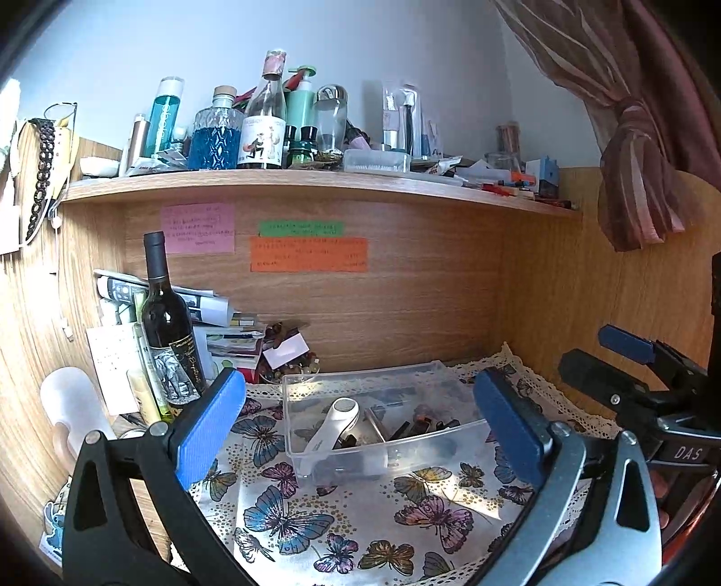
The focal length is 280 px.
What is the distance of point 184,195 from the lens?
30.1 centimetres

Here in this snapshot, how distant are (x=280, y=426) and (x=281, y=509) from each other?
14.5cm

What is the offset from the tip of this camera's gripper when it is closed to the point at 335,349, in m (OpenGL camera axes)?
(-0.049, -0.078, -0.400)

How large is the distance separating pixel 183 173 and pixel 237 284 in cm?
27.1

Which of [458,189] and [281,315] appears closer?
[458,189]

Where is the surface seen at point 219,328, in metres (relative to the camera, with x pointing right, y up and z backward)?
(-0.213, -0.056, -0.375)

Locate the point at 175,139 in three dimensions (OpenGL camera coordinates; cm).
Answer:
(-27.4, 22.4, -29.3)

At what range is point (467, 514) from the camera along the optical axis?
0.219m

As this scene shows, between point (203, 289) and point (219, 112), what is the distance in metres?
0.312

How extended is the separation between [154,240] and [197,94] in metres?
0.324

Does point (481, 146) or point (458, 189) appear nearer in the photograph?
point (458, 189)

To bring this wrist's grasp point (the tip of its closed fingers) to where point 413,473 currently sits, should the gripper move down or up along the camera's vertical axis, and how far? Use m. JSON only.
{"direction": "down", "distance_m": 0.192}

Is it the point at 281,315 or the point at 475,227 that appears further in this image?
the point at 475,227

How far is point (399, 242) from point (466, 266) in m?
0.163

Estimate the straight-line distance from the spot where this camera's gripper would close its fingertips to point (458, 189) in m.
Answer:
0.234

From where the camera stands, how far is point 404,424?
14.75 inches

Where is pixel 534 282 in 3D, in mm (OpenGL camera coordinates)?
(338, 17, -464)

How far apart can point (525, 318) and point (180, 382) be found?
600 millimetres

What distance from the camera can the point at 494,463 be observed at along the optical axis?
0.293 metres

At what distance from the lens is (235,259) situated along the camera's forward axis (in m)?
0.440

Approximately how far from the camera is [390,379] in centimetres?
49.6

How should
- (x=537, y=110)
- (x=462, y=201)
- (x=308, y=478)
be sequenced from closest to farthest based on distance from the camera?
(x=308, y=478) < (x=462, y=201) < (x=537, y=110)

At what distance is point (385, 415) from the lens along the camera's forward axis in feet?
1.323

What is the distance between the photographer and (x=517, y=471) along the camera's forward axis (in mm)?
61

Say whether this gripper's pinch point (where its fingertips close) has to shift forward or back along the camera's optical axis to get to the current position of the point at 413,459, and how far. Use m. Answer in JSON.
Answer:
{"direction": "forward", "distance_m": 0.153}

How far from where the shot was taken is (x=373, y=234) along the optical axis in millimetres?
489

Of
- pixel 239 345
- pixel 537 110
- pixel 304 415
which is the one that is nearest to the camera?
pixel 239 345
